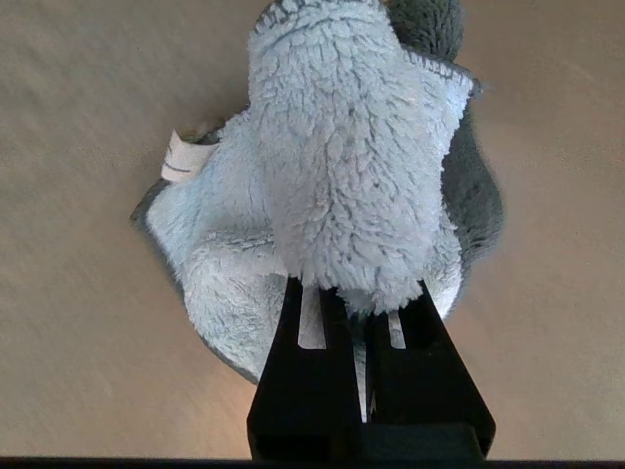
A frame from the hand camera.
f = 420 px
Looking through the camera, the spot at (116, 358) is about 7.5 inches away.
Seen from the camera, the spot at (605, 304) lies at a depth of 8.8 inches.
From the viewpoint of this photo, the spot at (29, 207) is 7.1 inches away.
